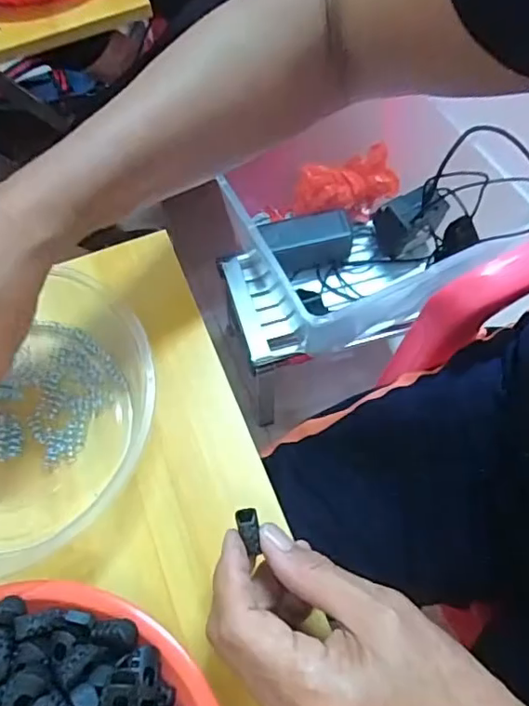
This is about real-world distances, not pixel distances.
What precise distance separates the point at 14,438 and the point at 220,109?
0.221 m

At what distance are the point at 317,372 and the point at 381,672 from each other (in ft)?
2.320

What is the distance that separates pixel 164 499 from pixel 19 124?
978 mm

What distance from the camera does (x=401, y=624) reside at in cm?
22.7

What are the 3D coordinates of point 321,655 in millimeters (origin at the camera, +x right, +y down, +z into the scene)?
(22, 117, 213)

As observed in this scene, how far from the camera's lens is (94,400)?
33.2cm

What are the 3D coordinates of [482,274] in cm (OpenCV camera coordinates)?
(16.8, -6.0, 44.1)

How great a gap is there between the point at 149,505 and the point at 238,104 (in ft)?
0.739

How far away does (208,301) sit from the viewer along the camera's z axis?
93.8 centimetres

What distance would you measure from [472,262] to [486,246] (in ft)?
0.073

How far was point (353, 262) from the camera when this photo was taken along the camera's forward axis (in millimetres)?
773

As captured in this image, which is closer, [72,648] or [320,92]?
[72,648]

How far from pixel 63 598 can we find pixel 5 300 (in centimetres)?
14.7

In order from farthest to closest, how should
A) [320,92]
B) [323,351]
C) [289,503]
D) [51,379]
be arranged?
[323,351], [289,503], [51,379], [320,92]

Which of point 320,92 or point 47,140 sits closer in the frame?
point 320,92

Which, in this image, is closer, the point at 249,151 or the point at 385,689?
the point at 385,689

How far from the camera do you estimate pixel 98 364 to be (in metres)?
0.345

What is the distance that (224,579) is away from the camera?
0.235 metres

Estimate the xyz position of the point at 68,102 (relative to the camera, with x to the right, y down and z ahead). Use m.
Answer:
(-0.392, -0.497, 1.071)

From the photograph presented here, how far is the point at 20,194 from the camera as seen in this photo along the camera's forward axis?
0.819ft

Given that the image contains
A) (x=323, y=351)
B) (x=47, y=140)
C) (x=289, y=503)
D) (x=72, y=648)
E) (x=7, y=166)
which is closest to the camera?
(x=72, y=648)

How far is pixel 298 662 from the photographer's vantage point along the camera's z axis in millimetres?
210

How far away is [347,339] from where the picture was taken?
0.718m
